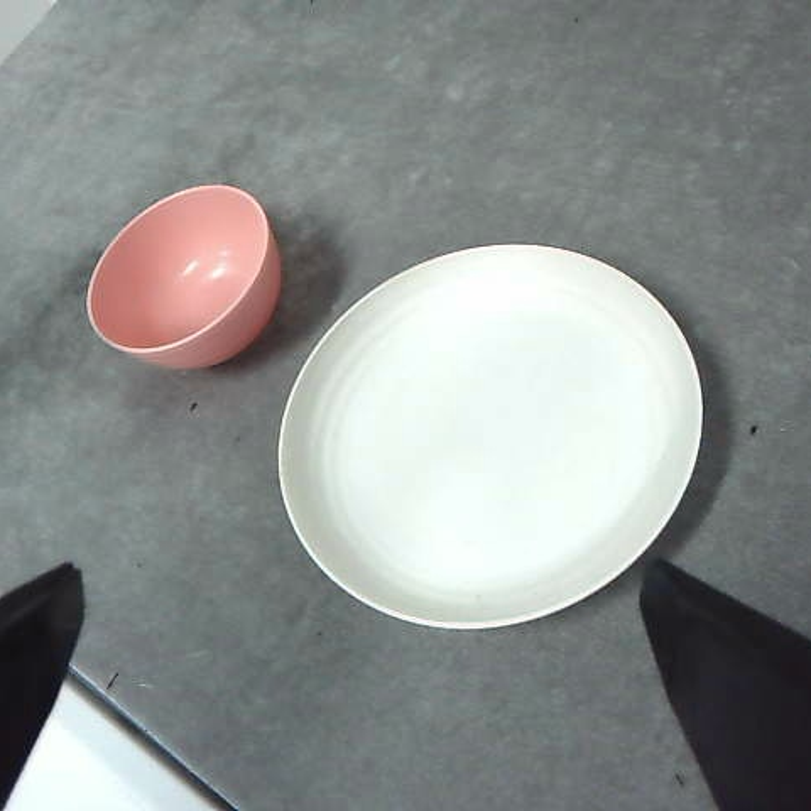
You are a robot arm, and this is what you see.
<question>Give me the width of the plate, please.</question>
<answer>around 0.198 m</answer>
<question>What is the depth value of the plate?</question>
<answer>around 0.377 m</answer>
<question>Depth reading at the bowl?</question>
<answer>around 0.500 m</answer>
